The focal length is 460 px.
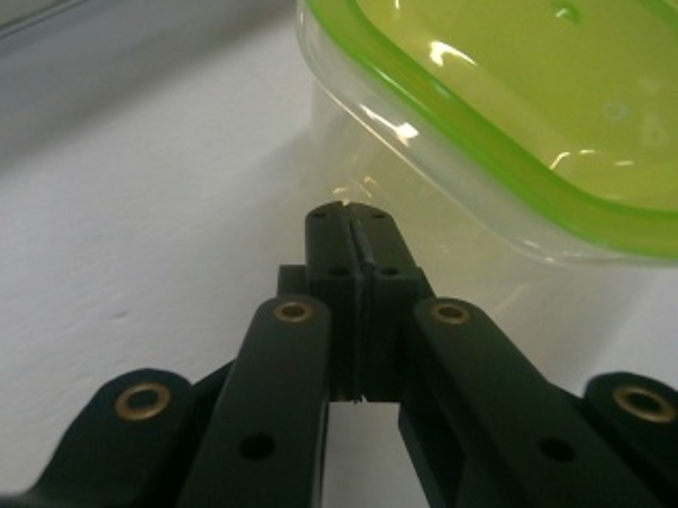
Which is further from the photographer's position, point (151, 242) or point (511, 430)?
point (151, 242)

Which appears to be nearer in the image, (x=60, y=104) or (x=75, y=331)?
(x=75, y=331)

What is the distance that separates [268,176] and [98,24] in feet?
0.24

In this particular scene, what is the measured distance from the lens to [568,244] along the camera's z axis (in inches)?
5.43

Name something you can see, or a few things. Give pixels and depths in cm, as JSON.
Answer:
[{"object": "green-lidded container", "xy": [543, 115], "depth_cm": 16.1}]

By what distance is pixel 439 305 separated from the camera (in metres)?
0.08

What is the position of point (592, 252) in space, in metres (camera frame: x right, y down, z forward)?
(0.076, 0.000, 0.142)

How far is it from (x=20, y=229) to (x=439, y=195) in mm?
113

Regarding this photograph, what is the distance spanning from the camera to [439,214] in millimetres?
132

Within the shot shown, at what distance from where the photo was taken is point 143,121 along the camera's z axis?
0.13 meters

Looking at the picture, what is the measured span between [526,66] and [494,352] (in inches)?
5.33

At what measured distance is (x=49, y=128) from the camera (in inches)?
4.86

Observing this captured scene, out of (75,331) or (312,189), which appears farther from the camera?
(312,189)

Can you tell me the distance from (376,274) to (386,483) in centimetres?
5.6

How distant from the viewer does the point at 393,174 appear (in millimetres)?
135

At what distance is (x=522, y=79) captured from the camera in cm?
16.5

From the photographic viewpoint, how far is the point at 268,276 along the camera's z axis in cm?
12.2

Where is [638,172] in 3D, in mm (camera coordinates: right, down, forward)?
(100, -27, 159)
